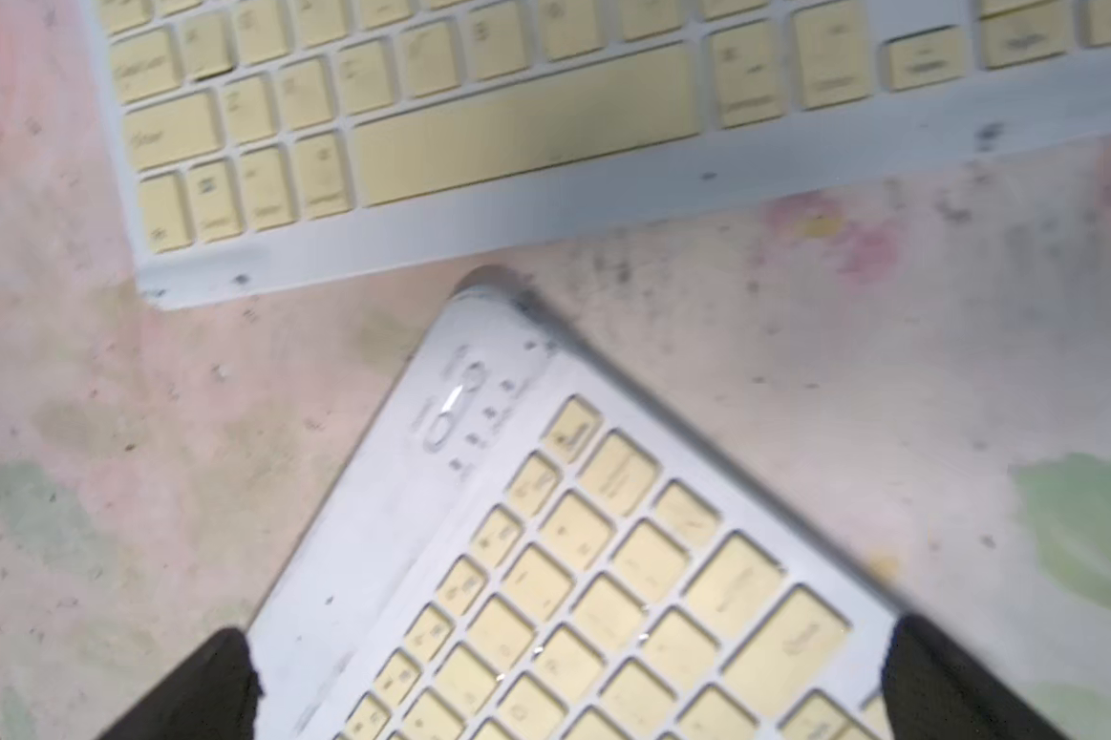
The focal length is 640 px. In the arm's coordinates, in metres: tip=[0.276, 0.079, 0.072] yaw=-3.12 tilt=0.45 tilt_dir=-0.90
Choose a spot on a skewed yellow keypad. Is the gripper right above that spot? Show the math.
Skewed yellow keypad: at (600, 581)
Where the gripper would land: (631, 476)
Offset right in the image ≈ -0.007 m
Offset up in the image ≈ -0.026 m
Image right, in the arm's axes = (cos(yaw), sin(yaw)) = (cos(-3.12), sin(-3.12)) = (-1.000, -0.022)
Image up, in the arm's axes = (-sin(yaw), cos(yaw)) = (0.022, -1.000)
Move = offset right * image right + offset up * image up = -0.007 * (-1.000, -0.022) + (-0.026) * (0.022, -1.000) = (0.006, 0.026) m
New position = tip + move = (0.276, 0.079) + (0.006, 0.026) = (0.282, 0.105) m
Distance to move = sqrt(0.006^2 + 0.026^2) = 0.027 m
Lined up (within 0.02 m)? 0.027 >= 0.02, so no
